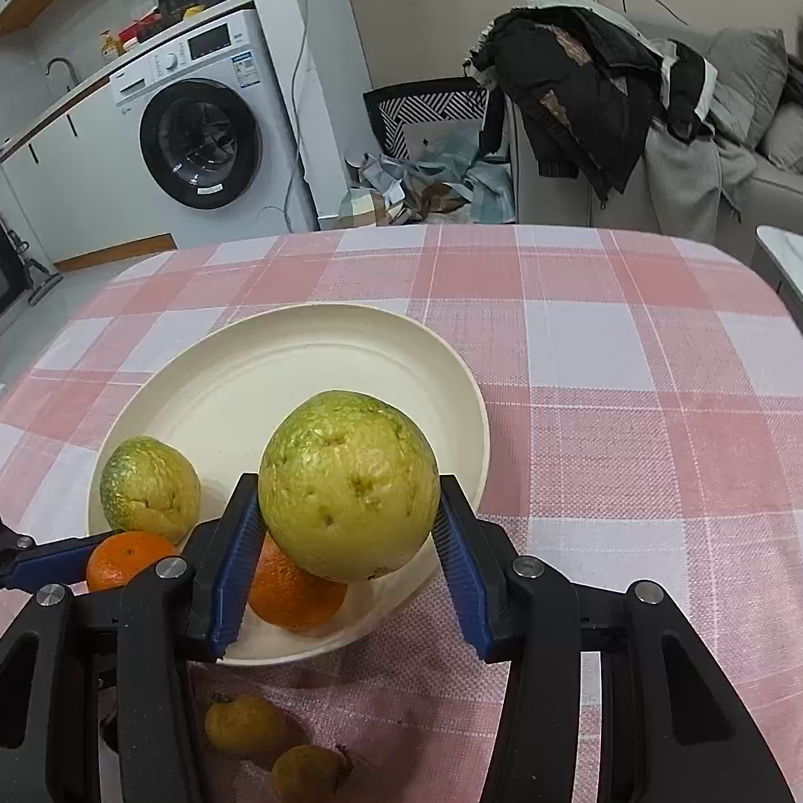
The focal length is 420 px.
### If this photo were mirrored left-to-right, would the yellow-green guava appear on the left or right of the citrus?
left

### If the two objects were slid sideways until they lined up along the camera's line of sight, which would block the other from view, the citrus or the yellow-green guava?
the yellow-green guava

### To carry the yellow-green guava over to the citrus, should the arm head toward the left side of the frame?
yes

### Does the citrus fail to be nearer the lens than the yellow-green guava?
yes

